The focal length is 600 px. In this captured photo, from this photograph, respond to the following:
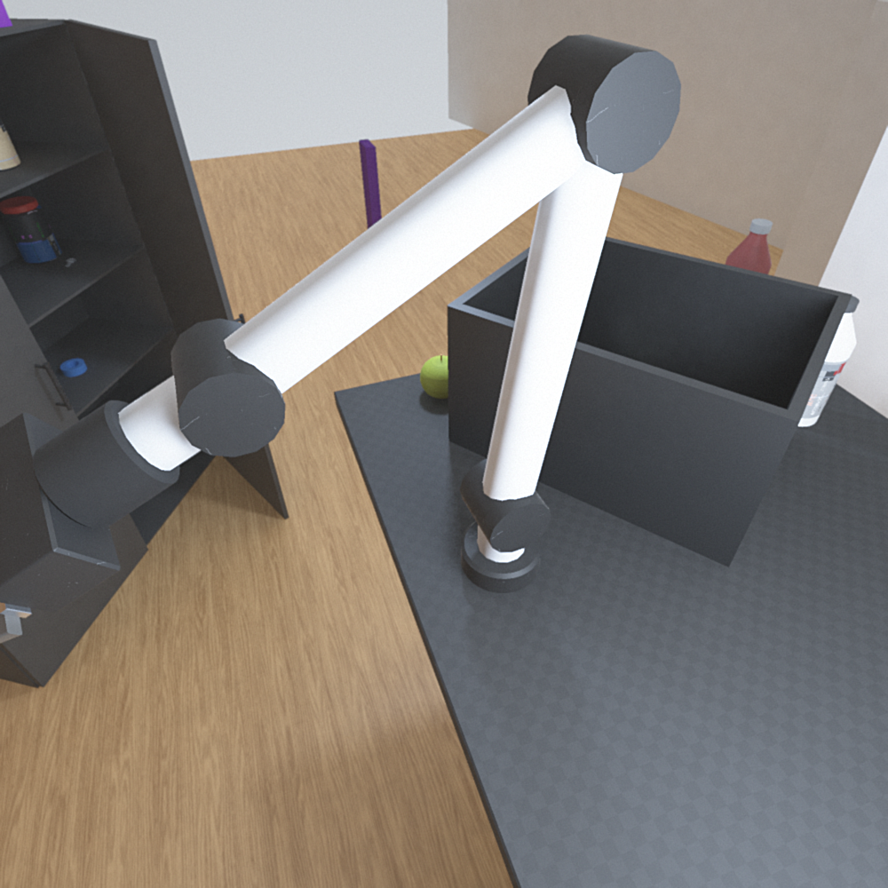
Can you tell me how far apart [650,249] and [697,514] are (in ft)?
1.280

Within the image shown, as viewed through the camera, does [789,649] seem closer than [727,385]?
Yes

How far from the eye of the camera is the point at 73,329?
169.8cm

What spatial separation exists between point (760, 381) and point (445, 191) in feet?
2.118

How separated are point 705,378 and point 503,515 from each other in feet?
1.581

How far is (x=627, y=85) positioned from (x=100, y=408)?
1.334 feet

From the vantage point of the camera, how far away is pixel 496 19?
14.293ft

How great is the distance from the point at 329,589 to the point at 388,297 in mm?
1318

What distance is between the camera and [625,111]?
1.241 feet

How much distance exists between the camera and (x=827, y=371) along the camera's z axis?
0.825m

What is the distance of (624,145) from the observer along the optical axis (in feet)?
1.288

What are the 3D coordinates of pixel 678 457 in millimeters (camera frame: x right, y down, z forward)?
(258, 15, 657)

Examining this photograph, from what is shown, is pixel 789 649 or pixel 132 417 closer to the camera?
pixel 132 417

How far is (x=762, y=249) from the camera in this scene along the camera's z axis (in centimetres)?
94.5

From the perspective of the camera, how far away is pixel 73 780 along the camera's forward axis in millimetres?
1258

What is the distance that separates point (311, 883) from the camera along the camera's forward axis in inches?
44.02

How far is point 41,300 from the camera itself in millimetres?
1327

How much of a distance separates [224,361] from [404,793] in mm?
1134

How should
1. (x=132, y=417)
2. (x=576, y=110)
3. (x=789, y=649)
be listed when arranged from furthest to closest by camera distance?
(x=789, y=649) > (x=132, y=417) > (x=576, y=110)

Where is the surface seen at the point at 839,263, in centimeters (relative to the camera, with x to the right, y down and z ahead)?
(77.9, -35.6, 117.9)

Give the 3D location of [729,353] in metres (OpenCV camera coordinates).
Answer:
(0.408, -0.129, 0.856)

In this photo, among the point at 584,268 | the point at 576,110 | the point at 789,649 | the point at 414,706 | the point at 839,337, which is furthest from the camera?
the point at 414,706

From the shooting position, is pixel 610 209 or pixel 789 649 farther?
pixel 789 649
